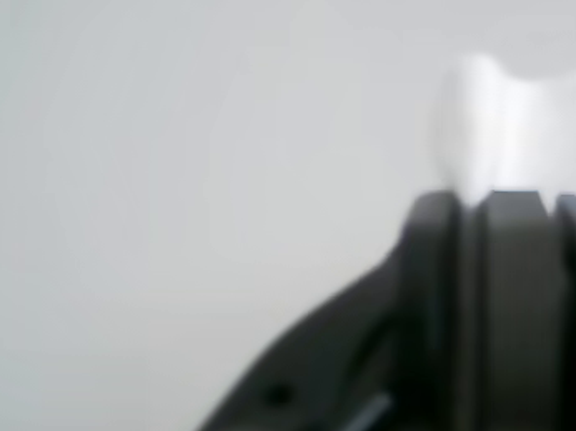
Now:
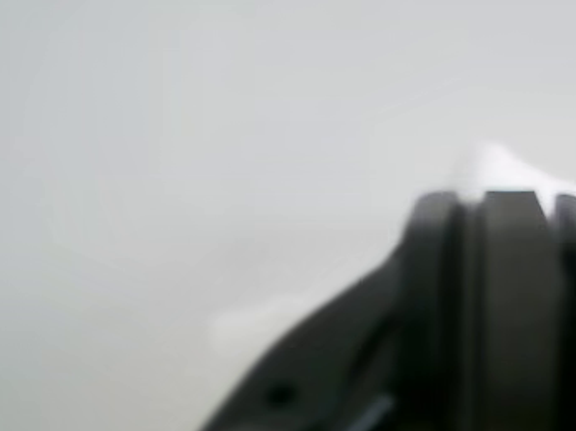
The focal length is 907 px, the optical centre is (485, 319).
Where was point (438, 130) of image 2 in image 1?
out of view
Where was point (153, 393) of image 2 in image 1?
[464, 24]
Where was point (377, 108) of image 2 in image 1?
out of view
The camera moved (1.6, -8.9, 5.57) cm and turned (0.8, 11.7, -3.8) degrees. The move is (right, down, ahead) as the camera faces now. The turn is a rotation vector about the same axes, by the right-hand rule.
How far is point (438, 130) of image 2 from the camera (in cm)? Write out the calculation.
Same point in image 1: out of view, so can't triangulate
Estimated depth ≈ 16.7 cm
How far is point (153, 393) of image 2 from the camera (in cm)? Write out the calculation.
Same point in image 1: (464, 24)
Lens distortion: small
Without the rotation = (464, 24) rotated by (-0.8, -11.7, 3.8) degrees = (296, 24)
Parallax in y = 24 − 393 = -369 px
Pixels from centre = 24 − 319 = -295 px
Depth = (focal length × move down − pixels from centre × move ahead) / parallax = (907 × (-8.9) − (-295) × 5.57) / (-369) = (-8072.3 − (-1643.15)) / (-369) = -6429.15 / (-369) = 17.4 cm
